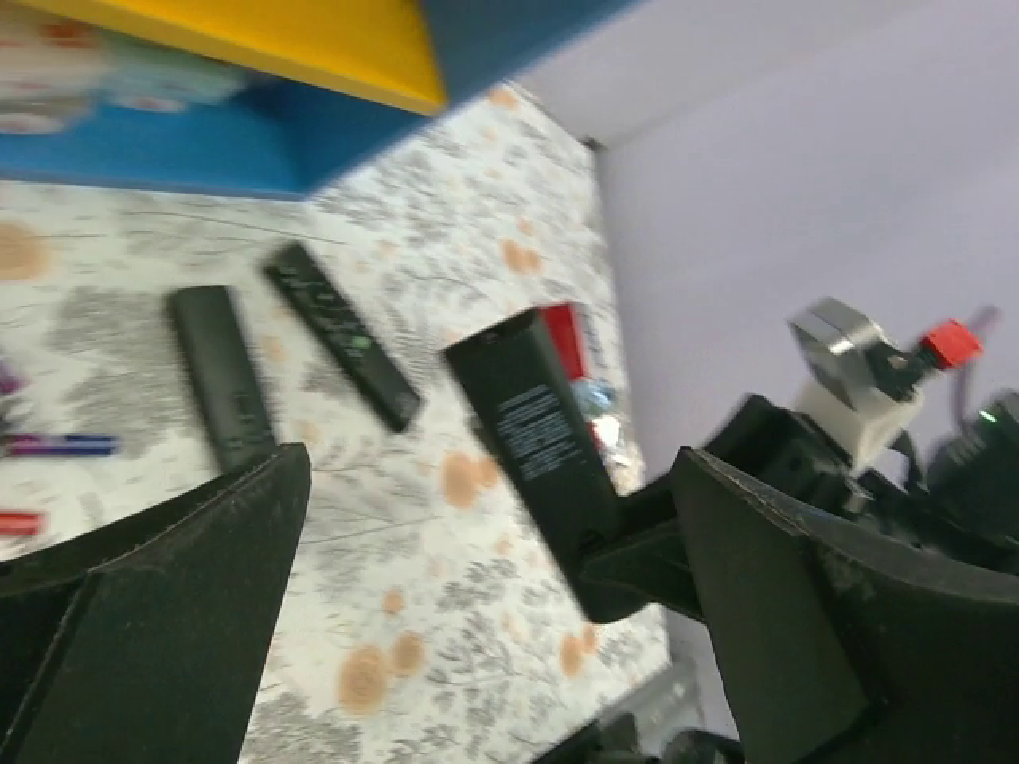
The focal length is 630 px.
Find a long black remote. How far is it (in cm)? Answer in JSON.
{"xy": [295, 274], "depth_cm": 40.5}
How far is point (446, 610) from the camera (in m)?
0.471
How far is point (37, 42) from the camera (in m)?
0.252
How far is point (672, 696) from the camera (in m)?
0.746
